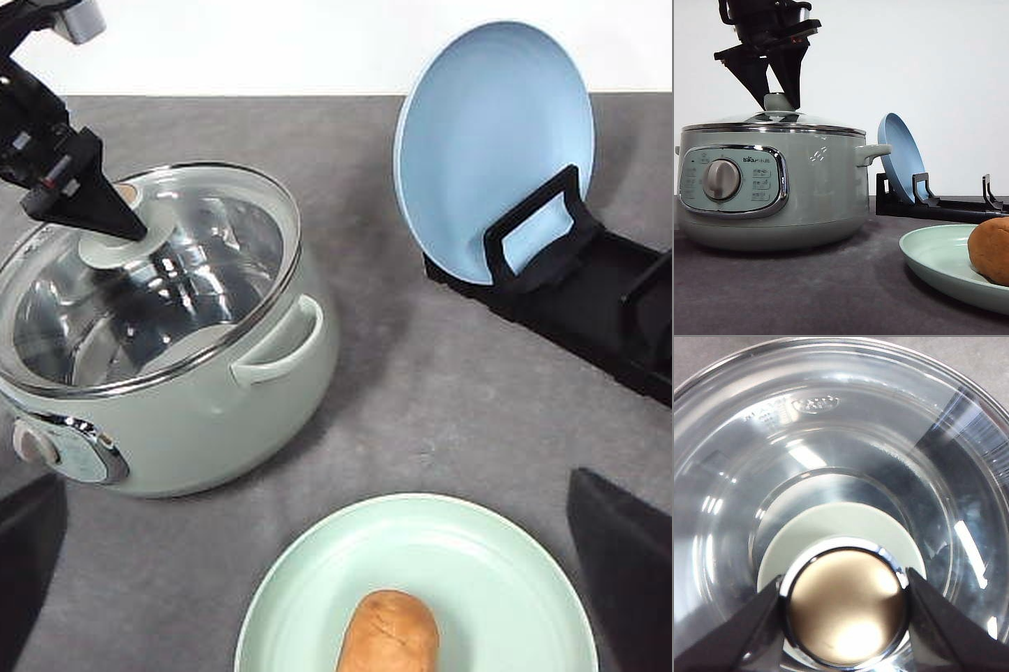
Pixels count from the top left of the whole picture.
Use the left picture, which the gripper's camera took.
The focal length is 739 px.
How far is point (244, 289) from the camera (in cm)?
61.8
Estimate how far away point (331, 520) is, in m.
0.477
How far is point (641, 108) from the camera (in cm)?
75.3
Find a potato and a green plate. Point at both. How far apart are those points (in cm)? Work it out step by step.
Potato: pixel (385, 651), depth ≈ 38.6 cm
Green plate: pixel (467, 556), depth ≈ 45.9 cm
Gap across the image ≈ 6.3 cm
Depth gap = 45.9 - 38.6 = 7.3 cm
Total distance = √(gap across the image² + depth gap²) = √(6.3² + 7.3²) = 9.6 cm
